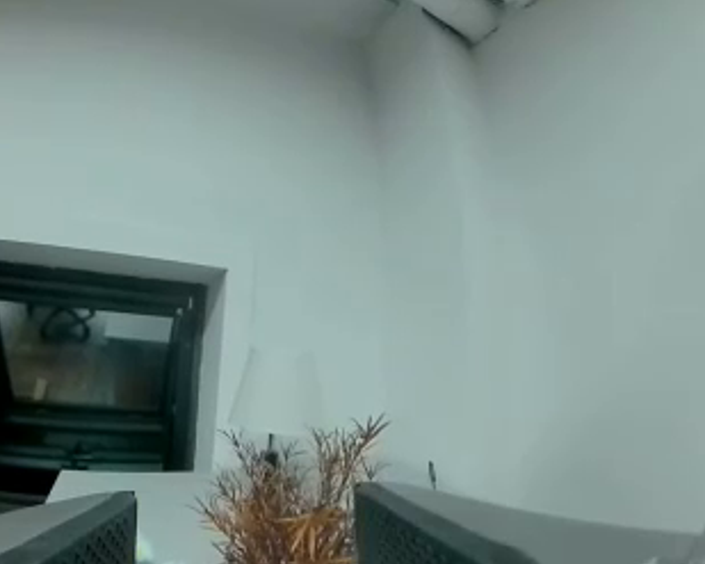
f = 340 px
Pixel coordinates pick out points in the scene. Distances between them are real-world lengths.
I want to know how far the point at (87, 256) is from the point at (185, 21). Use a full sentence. Taking depth into account, the point at (87, 256) and the point at (185, 21) are 0.98 m apart.
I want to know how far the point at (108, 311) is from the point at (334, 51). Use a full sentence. Taking depth into account, the point at (108, 311) and the point at (334, 51) are 1.45 m apart.
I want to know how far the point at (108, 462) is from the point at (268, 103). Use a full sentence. Taking depth into account, the point at (108, 462) and the point at (268, 103) are 1.52 m apart.
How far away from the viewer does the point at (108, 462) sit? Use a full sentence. The distance between the lens and the point at (108, 462) is 1.00 m.
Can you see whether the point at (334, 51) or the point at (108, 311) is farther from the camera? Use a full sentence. Measured from the camera, the farther of the point at (334, 51) and the point at (108, 311) is the point at (334, 51).
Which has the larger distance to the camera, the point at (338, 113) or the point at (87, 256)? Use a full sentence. Looking at the point at (338, 113) and the point at (87, 256), the one further back is the point at (338, 113).
